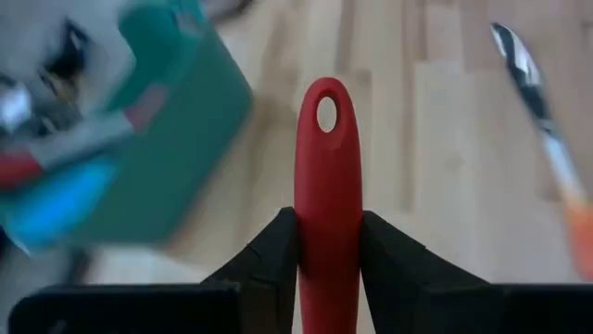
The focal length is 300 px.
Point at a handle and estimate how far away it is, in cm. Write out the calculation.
Pixel: (328, 179)
Opposite edges: (295, 205), (361, 205)
Span in pixels = 361 − 295 = 66 px
True span ≈ 2.1 cm
Distance from the camera = focal length × true span / span in pixels = 300 × 2.1 / 66 = 9.5 cm
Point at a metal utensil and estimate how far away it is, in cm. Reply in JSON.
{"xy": [522, 66], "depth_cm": 25.7}
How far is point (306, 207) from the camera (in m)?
0.09
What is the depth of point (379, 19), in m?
0.34
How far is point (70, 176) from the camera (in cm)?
31.3
